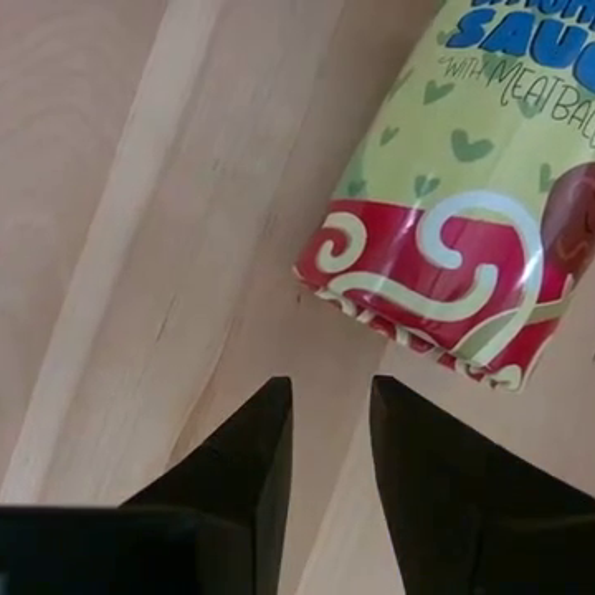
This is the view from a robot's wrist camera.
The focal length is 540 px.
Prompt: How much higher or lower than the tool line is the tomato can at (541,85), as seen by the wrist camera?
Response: Up: 6.0 centimetres

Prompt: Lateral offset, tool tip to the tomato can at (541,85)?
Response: Right: 4.6 centimetres

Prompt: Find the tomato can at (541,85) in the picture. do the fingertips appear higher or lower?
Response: Lower

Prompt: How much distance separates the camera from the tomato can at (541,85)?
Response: 11.3 centimetres

